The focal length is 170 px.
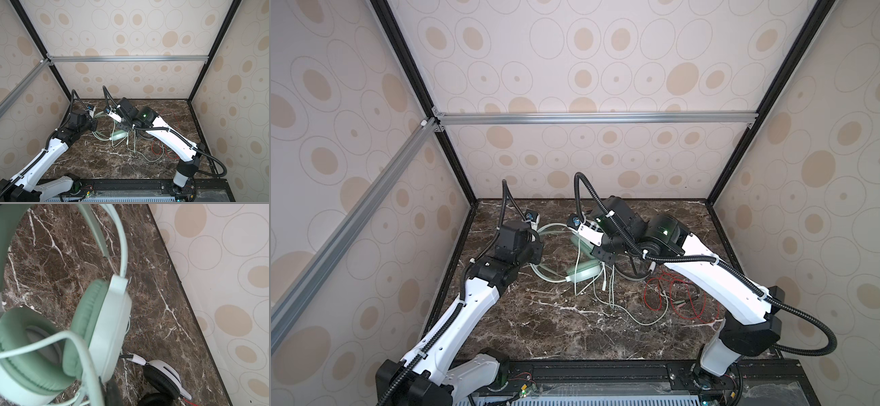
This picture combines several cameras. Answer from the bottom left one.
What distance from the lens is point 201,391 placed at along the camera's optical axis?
0.620m

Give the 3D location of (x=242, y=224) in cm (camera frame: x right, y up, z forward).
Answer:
(27.3, 19.8, 47.7)

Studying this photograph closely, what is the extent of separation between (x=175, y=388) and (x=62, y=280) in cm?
36.5

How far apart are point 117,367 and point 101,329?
346mm

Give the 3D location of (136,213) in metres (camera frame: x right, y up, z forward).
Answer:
(0.005, 0.293, 0.563)

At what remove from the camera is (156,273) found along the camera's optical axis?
0.577m

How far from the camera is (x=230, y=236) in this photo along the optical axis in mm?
506

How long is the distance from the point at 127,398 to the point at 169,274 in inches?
15.42

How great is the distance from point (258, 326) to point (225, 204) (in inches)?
13.29

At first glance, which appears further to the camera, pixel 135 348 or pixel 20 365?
pixel 135 348

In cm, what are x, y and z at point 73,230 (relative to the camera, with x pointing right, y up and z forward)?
(-16.8, 19.2, 42.7)

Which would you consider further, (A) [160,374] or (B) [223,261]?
(B) [223,261]

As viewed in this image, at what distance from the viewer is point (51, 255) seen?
15.23 inches

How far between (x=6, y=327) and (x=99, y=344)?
89 mm

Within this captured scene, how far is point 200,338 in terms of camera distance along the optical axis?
651 millimetres

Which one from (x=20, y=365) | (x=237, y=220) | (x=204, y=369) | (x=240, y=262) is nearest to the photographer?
(x=20, y=365)

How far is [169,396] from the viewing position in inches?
17.80

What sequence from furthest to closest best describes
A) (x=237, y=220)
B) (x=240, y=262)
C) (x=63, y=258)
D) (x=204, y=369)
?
1. (x=204, y=369)
2. (x=240, y=262)
3. (x=237, y=220)
4. (x=63, y=258)

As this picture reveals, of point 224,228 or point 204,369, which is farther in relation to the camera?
point 204,369

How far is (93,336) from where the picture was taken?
0.443ft

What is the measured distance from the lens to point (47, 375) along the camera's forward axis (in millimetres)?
140

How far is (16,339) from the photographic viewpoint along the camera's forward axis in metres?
0.134

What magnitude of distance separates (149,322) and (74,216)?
0.366m
